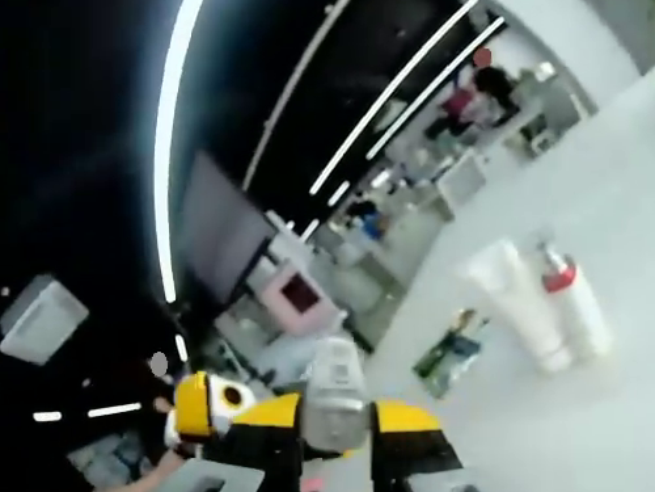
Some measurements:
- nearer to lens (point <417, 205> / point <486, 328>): Point <486, 328>
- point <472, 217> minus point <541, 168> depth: 29 cm
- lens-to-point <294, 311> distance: 95 cm
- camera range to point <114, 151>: 176 cm
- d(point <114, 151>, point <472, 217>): 261 cm
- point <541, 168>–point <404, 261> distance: 240 cm
